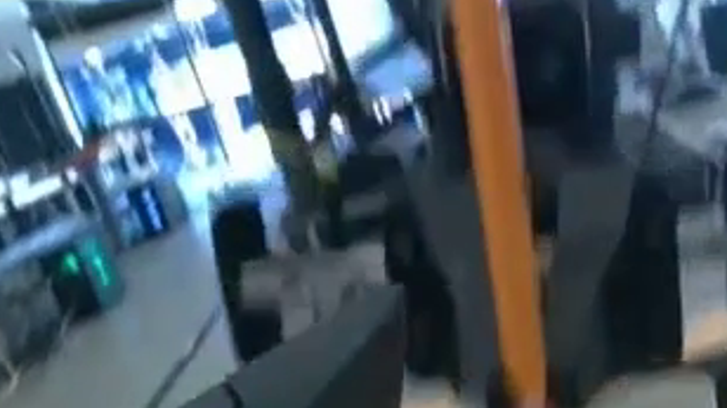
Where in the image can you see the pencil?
(477, 112)

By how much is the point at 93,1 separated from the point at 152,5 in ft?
1.182

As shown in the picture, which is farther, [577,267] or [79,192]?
[79,192]

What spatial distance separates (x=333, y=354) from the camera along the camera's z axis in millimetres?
84

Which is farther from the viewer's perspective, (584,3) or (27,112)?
(27,112)

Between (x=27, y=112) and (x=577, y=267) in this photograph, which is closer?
(x=577, y=267)

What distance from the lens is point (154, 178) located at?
18.026 ft

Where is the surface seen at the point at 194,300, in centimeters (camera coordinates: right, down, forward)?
(-91.4, 54.3, 460.9)

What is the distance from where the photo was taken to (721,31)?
7.129 ft

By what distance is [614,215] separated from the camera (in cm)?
18.5

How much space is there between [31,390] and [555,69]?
427.1 cm

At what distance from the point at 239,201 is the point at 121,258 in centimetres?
566.1

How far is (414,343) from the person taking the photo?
0.220 m

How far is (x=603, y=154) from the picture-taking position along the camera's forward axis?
202mm

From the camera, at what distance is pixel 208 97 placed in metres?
5.360

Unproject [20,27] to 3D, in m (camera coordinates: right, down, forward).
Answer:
(-2.132, -1.136, 5.377)

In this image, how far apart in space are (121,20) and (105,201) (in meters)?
1.191

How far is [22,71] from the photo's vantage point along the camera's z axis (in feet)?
17.560
